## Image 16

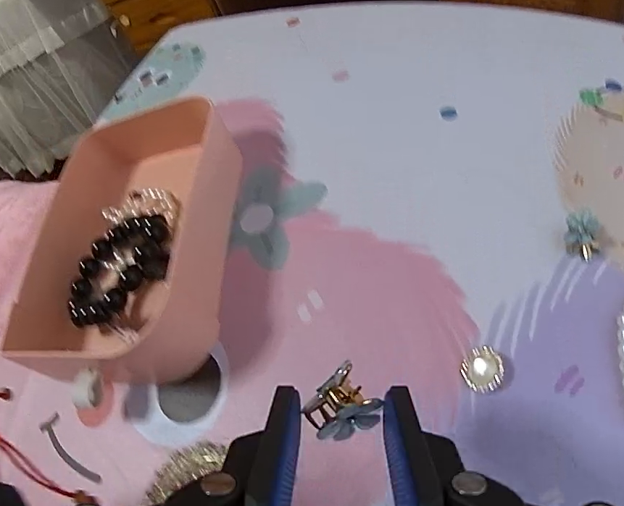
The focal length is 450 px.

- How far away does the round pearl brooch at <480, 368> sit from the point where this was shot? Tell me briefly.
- It's about 183 mm away.
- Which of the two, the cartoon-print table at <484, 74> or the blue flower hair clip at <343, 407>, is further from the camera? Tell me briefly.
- The cartoon-print table is deeper.
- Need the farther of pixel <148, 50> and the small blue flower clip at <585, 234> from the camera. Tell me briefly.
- Pixel <148, 50> is the more distant one.
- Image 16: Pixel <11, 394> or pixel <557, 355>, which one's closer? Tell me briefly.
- That would be pixel <557, 355>.
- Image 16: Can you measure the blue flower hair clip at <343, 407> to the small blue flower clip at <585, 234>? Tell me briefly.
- 147 mm or so.
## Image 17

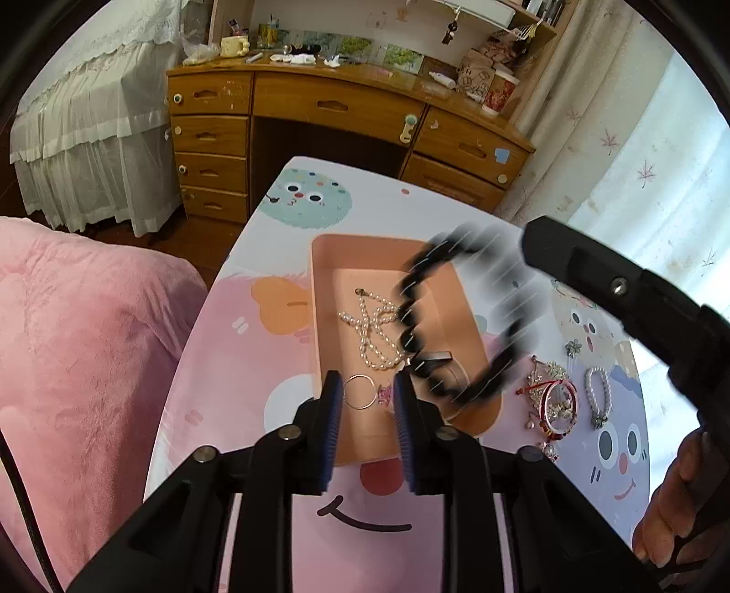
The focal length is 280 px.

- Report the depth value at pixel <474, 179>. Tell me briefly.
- About 756 mm from the camera.
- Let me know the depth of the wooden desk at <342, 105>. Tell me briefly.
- I'd say 624 mm.
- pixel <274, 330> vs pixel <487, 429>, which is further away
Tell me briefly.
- The farther one is pixel <274, 330>.
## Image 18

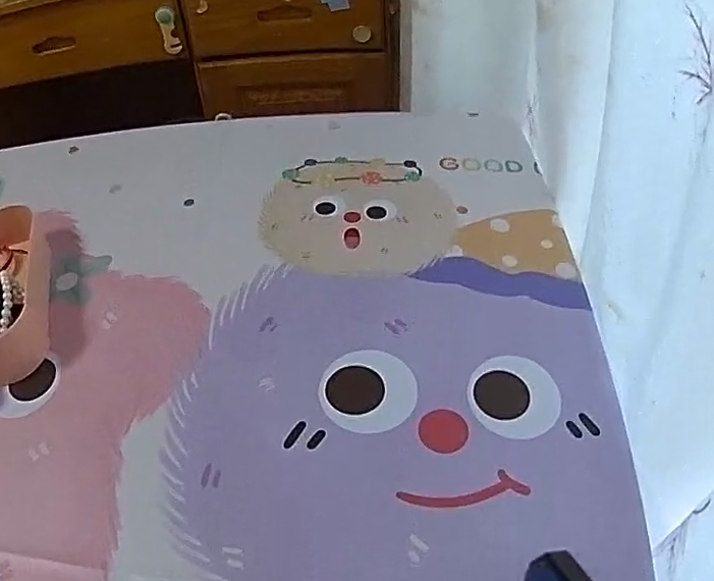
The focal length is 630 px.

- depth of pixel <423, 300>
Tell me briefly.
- Somewhere near 481 mm.
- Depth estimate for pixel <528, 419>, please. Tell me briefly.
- Around 407 mm.
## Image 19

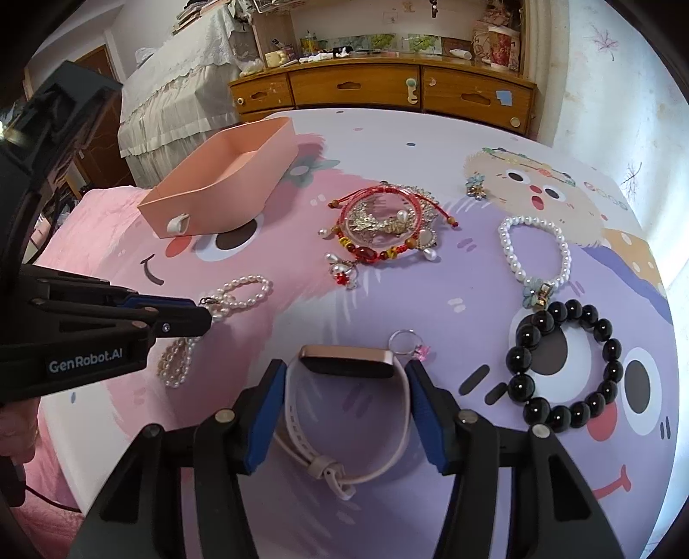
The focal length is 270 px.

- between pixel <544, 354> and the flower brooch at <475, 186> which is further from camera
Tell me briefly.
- The flower brooch at <475, 186> lies farther out.
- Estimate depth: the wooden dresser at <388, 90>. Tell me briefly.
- It's about 647 mm away.
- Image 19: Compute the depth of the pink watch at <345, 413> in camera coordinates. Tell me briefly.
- I'd say 121 mm.
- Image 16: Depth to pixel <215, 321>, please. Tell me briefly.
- Somewhere near 234 mm.
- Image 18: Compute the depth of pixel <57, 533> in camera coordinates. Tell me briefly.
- 345 mm, roughly.
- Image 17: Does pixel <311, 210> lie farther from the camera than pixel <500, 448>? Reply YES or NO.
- YES
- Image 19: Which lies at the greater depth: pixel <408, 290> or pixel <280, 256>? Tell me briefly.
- Pixel <280, 256> is the more distant one.
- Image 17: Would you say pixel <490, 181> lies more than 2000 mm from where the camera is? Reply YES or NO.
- NO
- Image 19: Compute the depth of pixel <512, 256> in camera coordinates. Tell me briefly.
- Looks like 155 mm.
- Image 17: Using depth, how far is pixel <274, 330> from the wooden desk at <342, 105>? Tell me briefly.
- About 704 mm.
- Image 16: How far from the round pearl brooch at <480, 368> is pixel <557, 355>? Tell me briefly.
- The distance is about 37 mm.
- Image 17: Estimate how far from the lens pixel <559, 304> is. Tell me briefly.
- Depth: 340 mm.
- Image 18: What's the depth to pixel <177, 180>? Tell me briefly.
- About 596 mm from the camera.
